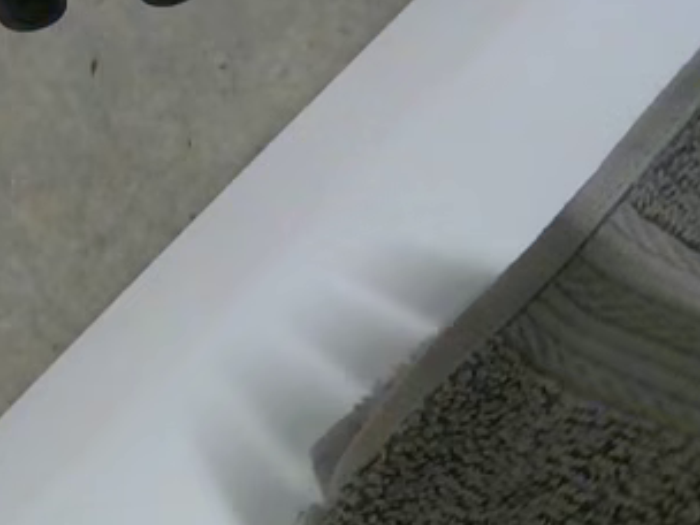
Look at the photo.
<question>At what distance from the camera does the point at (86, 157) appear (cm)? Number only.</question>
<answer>49.7</answer>
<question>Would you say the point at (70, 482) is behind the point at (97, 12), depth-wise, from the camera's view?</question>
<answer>No.</answer>
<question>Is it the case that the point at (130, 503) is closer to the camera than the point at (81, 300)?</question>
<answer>Yes.</answer>
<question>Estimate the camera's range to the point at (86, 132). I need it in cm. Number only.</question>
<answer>49.4</answer>
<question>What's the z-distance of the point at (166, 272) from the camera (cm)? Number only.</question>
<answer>47.8</answer>
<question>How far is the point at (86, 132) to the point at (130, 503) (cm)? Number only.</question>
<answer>26.7</answer>
